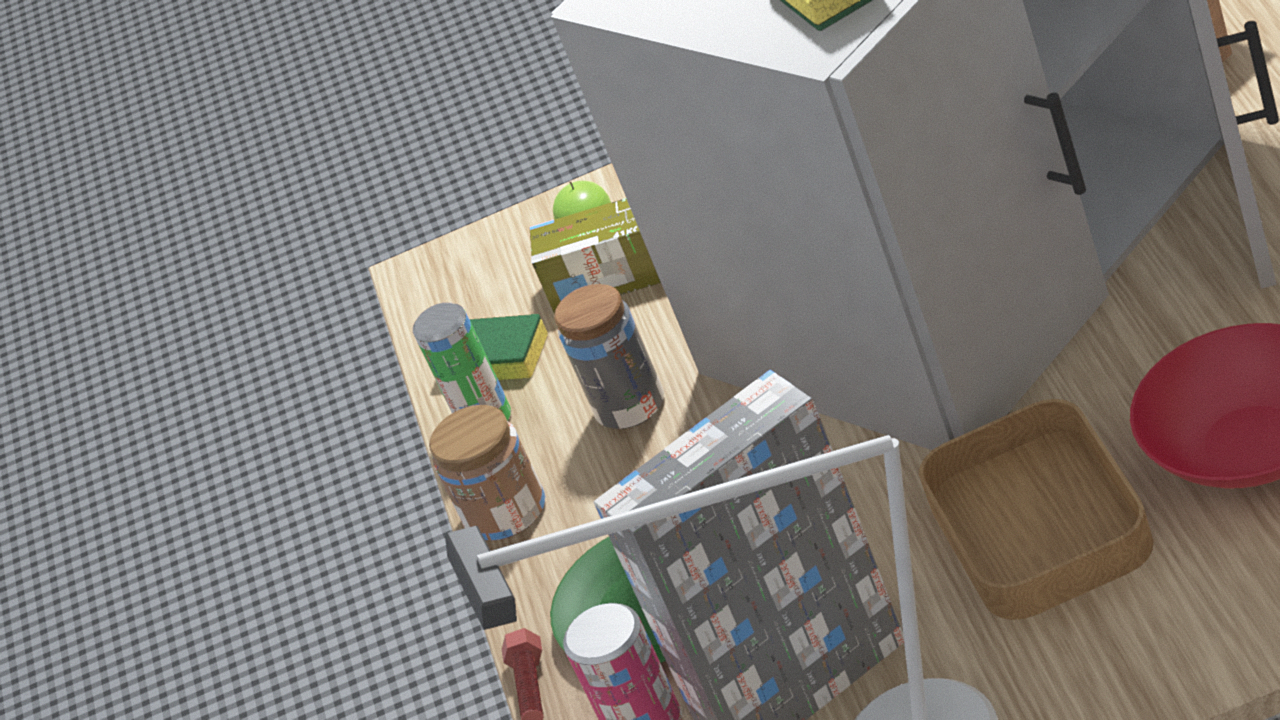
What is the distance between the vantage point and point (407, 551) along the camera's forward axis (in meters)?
3.93

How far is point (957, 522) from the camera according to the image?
8.627ft

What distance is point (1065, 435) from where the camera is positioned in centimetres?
266.6

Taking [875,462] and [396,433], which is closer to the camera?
[875,462]

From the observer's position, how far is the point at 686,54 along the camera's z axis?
2.53m

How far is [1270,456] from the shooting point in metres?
2.57

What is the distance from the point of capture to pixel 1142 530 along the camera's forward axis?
2516mm

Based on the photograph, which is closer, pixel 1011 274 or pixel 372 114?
pixel 1011 274

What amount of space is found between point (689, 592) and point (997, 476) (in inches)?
15.40

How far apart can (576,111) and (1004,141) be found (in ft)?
6.53

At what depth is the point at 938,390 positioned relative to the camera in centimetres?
264.7

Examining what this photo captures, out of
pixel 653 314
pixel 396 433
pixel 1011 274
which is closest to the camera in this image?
pixel 1011 274

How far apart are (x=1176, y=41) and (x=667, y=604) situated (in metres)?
0.82

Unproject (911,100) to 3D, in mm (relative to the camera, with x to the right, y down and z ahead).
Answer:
(221, -211, 2497)

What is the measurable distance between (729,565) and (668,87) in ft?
1.43

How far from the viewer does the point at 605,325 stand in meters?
2.79

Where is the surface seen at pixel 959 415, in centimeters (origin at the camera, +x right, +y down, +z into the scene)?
(27.6, 4.8, 265.6)
